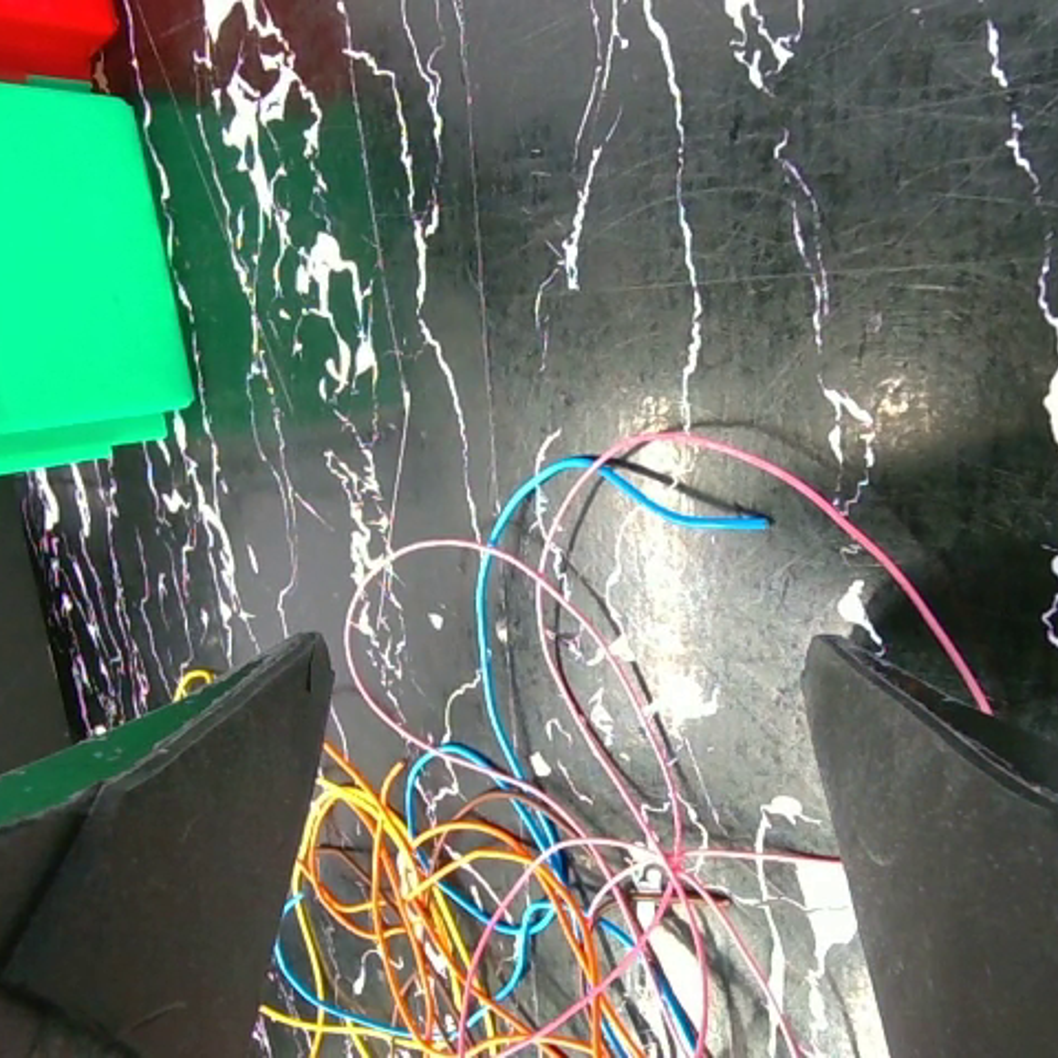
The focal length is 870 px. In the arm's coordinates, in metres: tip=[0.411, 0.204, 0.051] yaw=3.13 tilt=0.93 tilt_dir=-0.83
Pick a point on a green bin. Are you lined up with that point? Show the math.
Green bin: at (5, 192)
Going straight down, the gripper lands at: (693, 599)
Gap right in the image ≈ -0.211 m
Gap up in the image ≈ 0.095 m
Image right, in the arm's axes = (cos(yaw), sin(yaw)) = (cos(3.13), sin(3.13)) = (-1.000, 0.012)
Image up, in the arm's axes = (-sin(yaw), cos(yaw)) = (-0.012, -1.000)
Move = gap right × image right + gap up × image up = -0.211 × (-1.000, 0.012) + 0.095 × (-0.012, -1.000) = (0.210, -0.098) m
Goal = tip + move = (0.411, 0.204) + (0.210, -0.098) = (0.621, 0.106) m
Length of the move = √(0.210² + (-0.098)²) = 0.232 m
Lined up (within 0.02 m)? 0.232 ≥ 0.02, so no
